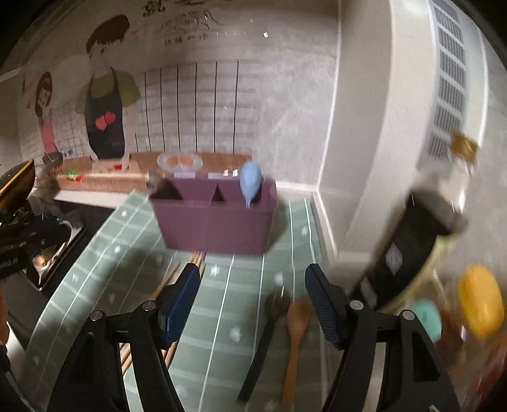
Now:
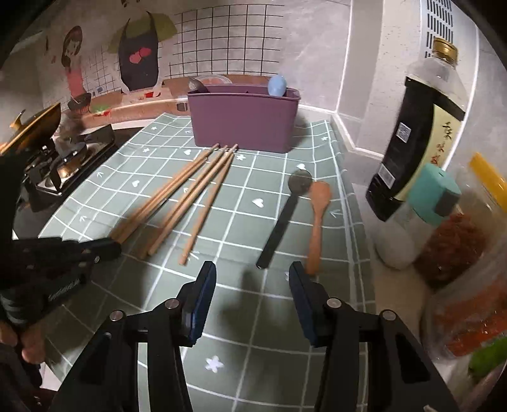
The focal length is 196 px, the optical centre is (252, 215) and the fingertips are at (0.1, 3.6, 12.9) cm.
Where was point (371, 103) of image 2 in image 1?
[362, 201]
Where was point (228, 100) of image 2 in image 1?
[196, 211]
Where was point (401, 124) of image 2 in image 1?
[393, 246]
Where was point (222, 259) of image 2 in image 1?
[206, 395]
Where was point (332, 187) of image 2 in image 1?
[311, 309]
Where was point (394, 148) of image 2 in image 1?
[381, 272]
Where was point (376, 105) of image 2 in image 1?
[368, 204]
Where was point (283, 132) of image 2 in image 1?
[258, 241]
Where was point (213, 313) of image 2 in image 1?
out of view
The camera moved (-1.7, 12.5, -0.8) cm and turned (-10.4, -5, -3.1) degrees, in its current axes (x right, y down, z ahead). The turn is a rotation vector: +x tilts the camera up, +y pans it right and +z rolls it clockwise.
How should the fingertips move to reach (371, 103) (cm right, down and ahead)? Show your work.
In image 1: (362, 201)
Lens distortion: too large to triangulate
Depth by eye ≈ 20.2 cm
Right of the camera ≈ 16.5 cm
Down from the camera ≈ -15.7 cm
Offset = (right, down, depth) - fingertips = (16.5, -15.7, 20.2) - (0.1, 3.6, 12.9) = (16.4, -19.3, 7.3) cm
Is that point where the fingertips would close? no
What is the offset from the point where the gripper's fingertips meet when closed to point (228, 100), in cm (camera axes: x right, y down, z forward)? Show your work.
In image 1: (196, 211)
Lens distortion: too large to triangulate
Depth by eye ≈ 27.1 cm
Right of the camera ≈ -3.8 cm
Down from the camera ≈ -18.3 cm
Offset = (right, down, depth) - fingertips = (-3.8, -18.3, 27.1) - (0.1, 3.6, 12.9) = (-3.9, -21.9, 14.2) cm
Is that point where the fingertips would close? no
